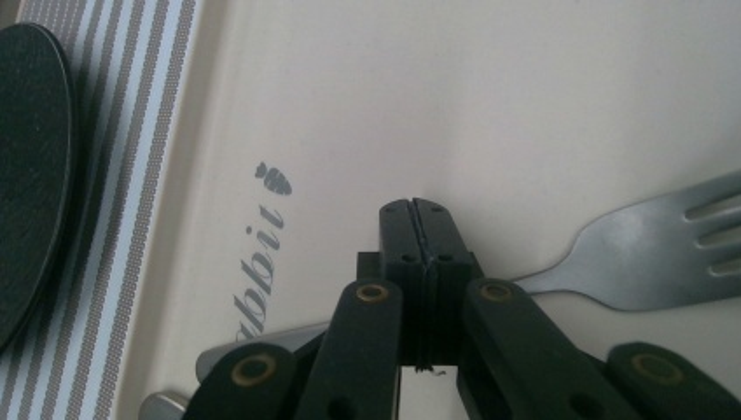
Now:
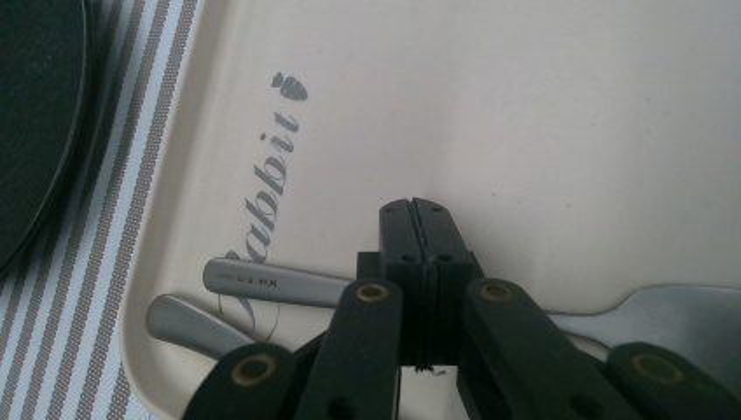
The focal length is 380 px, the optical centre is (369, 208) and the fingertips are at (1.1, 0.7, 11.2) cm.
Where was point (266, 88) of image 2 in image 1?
[250, 178]
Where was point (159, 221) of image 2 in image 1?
[149, 315]
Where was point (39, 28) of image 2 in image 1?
[24, 95]
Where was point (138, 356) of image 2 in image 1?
out of view
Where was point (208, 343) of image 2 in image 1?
out of view
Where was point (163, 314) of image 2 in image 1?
[155, 413]
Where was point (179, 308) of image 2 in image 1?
[169, 407]
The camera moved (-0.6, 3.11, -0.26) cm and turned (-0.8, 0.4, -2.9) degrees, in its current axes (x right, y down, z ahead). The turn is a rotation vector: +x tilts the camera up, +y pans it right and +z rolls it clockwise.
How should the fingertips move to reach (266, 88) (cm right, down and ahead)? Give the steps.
Match in image 1: (250, 178)
Lens distortion: small
Without the rotation = (250, 178) rotated by (0.8, -0.4, 2.9) degrees = (249, 167)
Parallax in y = 167 - 88 = 79 px
Pixels from centre = 167 - 208 = -41 px
Depth = (focal length * move down - pixels from centre * move ahead) / parallax = (380 * 3.11 - (-41) * (-0.26)) / 79 = (1181.8 - 10.66) / 79 = 1171.14 / 79 = 14.8 cm
Right of the camera = (x - centre x) * depth / focal length = (266 - 369) * 14.8 / 380 = -4.0 cm
Down from the camera = (y - centre y) * depth / focal length = (88 - 208) * 14.8 / 380 = -4.7 cm
Offset = (right, down, depth) - fingertips = (-4.0, -4.7, 14.8) - (1.1, 0.7, 11.2) = (-5.1, -5.4, 3.6) cm
Between the fingers? no
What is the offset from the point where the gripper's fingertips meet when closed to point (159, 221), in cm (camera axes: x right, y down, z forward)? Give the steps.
Match in image 1: (149, 315)
Lens distortion: small
Without the rotation = (149, 315) rotated by (0.8, -0.4, 2.9) degrees = (141, 298)
Parallax in y = 298 - 221 = 77 px
Pixels from centre = 298 - 208 = 90 px
Depth = (focal length * move down - pixels from centre * move ahead) / parallax = (380 * 3.11 - 90 * (-0.26)) / 77 = (1181.8 - (-23.4)) / 77 = 1205.2 / 77 = 15.7 cm
Right of the camera = (x - centre x) * depth / focal length = (159 - 369) * 15.7 / 380 = -8.7 cm
Down from the camera = (y - centre y) * depth / focal length = (221 - 208) * 15.7 / 380 = 0.5 cm
Offset = (right, down, depth) - fingertips = (-8.7, 0.5, 15.7) - (1.1, 0.7, 11.2) = (-9.8, -0.2, 4.5) cm
Between the fingers? no
